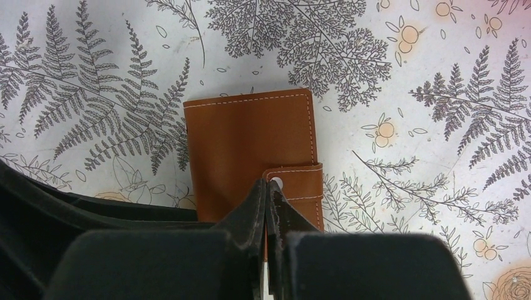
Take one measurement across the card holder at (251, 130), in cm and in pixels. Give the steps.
True size ≈ 7.6 cm
Edges: (191, 172), (317, 158)
Size in pixels = √((317 − 191)² + (172 − 158)²) = 127 px
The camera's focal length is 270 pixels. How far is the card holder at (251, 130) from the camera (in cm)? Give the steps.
Depth = focal length × true size / size in pixels = 270 × 7.6 / 127 = 16.2 cm
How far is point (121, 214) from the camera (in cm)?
14.1
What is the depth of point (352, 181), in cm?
17.9
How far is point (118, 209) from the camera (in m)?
0.141
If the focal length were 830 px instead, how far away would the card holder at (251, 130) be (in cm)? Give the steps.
Depth = focal length × true size / size in pixels = 830 × 7.6 / 127 = 49.7 cm
